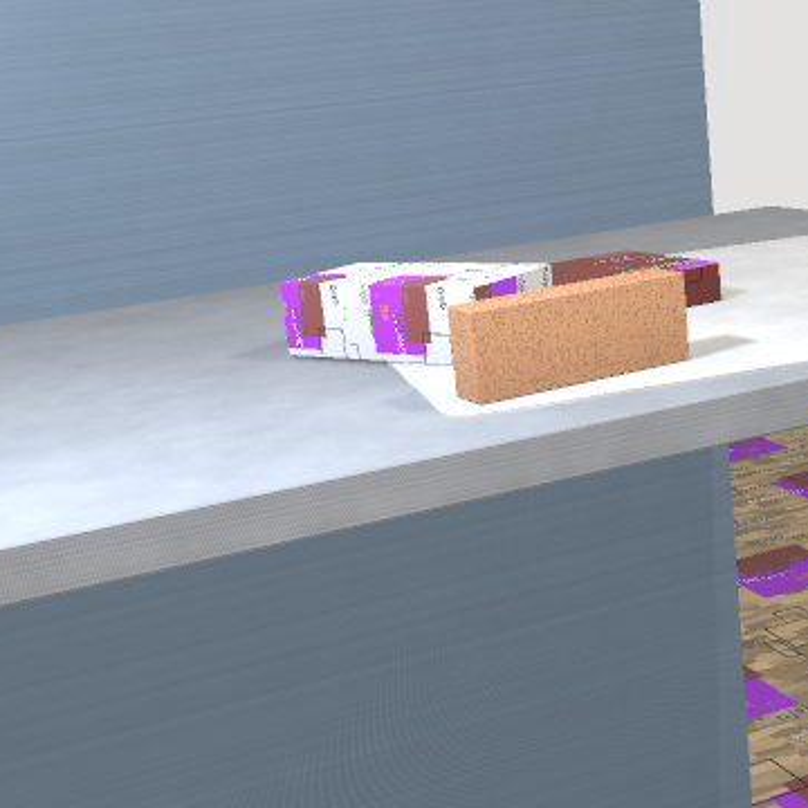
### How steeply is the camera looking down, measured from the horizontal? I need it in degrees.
13°.

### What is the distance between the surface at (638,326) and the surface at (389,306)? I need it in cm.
16.9 cm.

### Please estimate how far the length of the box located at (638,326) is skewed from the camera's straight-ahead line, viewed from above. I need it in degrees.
68°.

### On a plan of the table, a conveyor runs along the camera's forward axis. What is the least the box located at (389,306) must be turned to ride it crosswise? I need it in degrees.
41°.

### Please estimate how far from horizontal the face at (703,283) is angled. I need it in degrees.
90°.

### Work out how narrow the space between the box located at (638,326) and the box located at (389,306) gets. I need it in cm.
5.6 cm.

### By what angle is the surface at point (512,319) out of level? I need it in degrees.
90°.

